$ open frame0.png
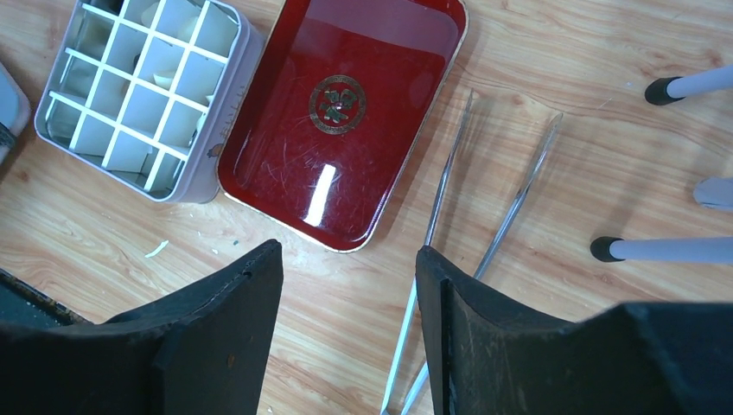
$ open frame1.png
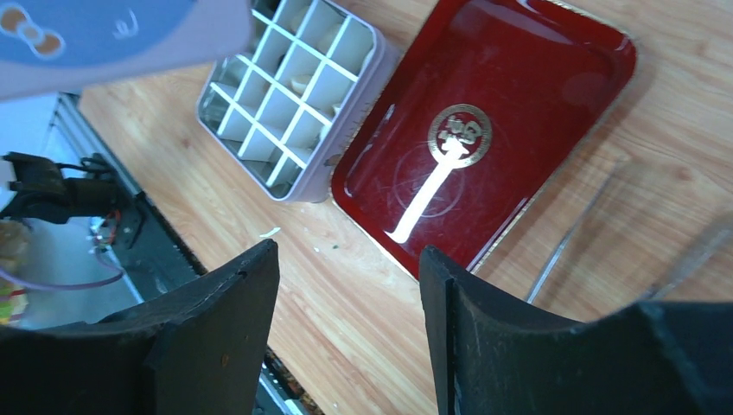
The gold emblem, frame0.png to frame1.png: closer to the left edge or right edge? right edge
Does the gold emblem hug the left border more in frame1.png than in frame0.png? no
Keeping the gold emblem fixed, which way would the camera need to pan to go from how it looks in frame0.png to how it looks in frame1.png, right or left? left
